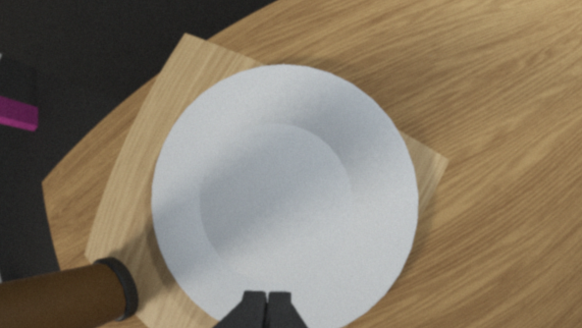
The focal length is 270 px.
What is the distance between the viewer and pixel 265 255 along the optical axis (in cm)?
24.9

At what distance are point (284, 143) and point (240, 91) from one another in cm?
6.9

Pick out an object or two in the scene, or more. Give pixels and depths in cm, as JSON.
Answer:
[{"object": "plate", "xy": [286, 195], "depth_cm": 25.1}]

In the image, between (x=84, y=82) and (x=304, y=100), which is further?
(x=84, y=82)

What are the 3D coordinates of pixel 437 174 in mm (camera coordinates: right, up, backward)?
(134, -9, -225)

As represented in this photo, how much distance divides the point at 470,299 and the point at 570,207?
157mm

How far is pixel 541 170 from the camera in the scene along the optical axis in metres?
0.197

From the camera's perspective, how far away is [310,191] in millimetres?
246

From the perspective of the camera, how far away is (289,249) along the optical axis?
0.244m

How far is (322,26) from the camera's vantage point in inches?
10.48

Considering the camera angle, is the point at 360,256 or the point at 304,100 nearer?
the point at 360,256

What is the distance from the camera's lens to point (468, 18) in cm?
22.9

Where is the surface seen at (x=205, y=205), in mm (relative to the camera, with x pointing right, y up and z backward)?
(-88, -43, -268)

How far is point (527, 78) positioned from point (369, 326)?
0.312 meters

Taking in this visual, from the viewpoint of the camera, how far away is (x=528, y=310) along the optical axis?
181mm

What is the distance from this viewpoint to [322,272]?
23.4 cm

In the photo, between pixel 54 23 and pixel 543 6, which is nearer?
pixel 543 6

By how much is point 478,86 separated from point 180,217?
0.338m
